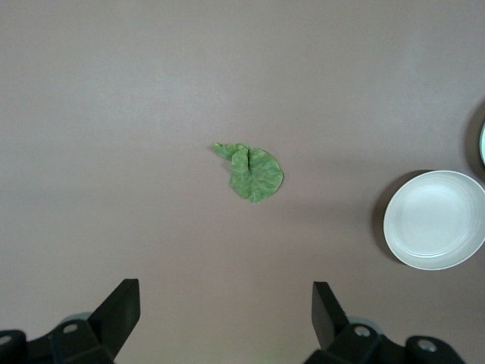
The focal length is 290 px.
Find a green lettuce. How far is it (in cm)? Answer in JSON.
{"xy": [253, 173], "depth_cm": 57.0}
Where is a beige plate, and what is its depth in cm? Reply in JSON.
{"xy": [434, 220], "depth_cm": 56.4}
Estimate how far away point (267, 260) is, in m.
0.610
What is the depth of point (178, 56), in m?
0.544
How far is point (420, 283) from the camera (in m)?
0.601
